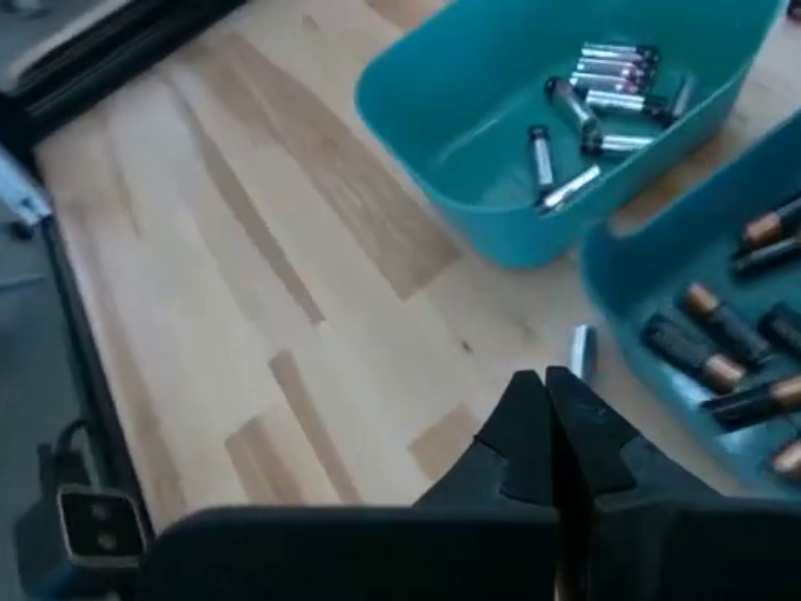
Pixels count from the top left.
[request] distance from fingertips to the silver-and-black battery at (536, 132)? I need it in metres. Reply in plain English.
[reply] The silver-and-black battery at (536, 132) is located 0.267 metres from the end effector's fingertips.
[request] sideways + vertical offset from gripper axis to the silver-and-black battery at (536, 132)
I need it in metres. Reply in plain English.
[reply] The in-plane displacement from the gripper axis to the silver-and-black battery at (536, 132) amounts to 0.027 metres right and 0.037 metres up.
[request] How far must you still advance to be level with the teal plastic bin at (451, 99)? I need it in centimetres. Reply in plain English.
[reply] Measured along the approach axis, the fingertips are short of the teal plastic bin at (451, 99) by 28.0 centimetres.
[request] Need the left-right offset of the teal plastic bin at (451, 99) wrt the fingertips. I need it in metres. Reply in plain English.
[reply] Relative to the jaws, the side-to-side position of the teal plastic bin at (451, 99) is 0.027 metres left.
